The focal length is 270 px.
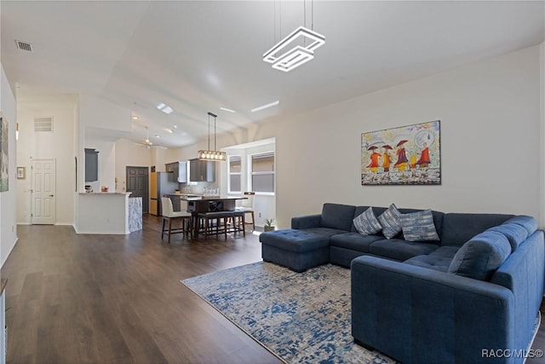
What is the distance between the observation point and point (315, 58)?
154 inches

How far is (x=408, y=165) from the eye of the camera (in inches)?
166

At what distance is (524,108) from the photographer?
3172 millimetres

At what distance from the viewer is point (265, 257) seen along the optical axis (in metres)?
4.30

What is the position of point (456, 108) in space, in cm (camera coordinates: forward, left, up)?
(371, -253, 101)

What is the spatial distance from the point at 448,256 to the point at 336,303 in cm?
134

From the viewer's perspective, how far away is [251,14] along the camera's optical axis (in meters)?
3.31

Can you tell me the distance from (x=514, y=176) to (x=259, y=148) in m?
6.08

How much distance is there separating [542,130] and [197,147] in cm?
943

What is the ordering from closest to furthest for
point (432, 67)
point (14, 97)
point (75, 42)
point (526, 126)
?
point (526, 126) < point (432, 67) < point (75, 42) < point (14, 97)

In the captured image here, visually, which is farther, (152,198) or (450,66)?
(152,198)

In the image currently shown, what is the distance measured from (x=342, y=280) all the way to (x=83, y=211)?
22.4 feet

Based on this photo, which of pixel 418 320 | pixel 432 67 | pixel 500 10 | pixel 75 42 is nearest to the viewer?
pixel 418 320

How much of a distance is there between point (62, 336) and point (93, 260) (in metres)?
2.57

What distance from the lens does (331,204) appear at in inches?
199

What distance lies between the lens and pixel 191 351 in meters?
2.04

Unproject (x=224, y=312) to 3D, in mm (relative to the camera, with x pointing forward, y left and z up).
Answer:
(2652, 474, -1284)

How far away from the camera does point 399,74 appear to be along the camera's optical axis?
4004 mm

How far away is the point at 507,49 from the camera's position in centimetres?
317

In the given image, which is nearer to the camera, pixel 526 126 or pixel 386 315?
pixel 386 315

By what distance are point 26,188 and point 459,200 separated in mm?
11305

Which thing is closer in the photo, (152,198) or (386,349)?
(386,349)

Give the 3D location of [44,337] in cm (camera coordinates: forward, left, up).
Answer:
(223, 189, -128)
